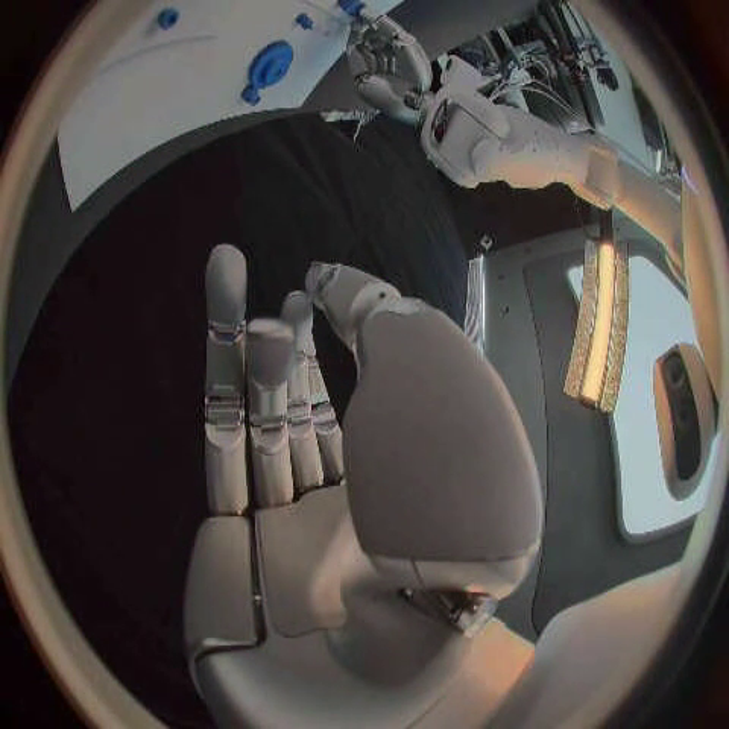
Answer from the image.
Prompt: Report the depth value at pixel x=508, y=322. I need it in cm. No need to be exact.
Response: About 172 centimeters.

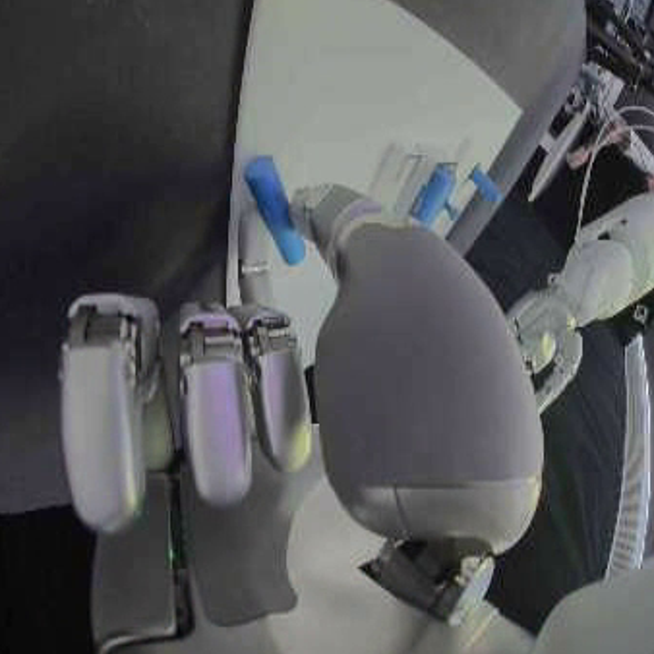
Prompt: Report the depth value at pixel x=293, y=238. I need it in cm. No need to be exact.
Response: About 13 centimeters.

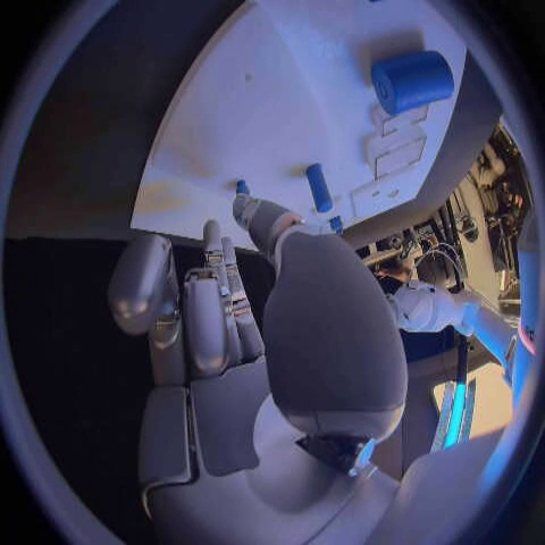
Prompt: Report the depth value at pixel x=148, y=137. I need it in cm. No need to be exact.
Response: About 8 centimeters.

